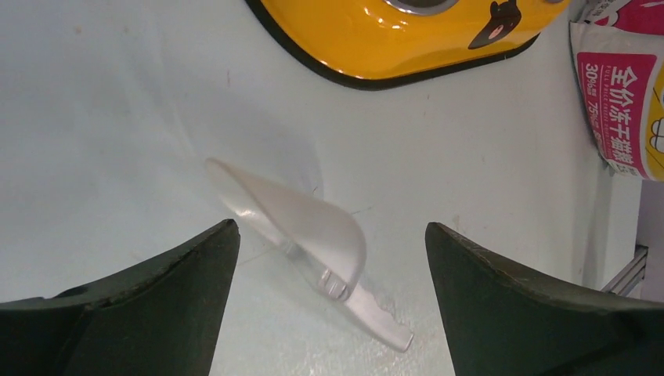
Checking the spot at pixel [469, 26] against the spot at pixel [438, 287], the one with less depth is the spot at pixel [438, 287].
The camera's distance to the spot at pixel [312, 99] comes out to 22.5 centimeters.
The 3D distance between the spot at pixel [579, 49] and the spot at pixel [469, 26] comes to 26.9 centimeters.
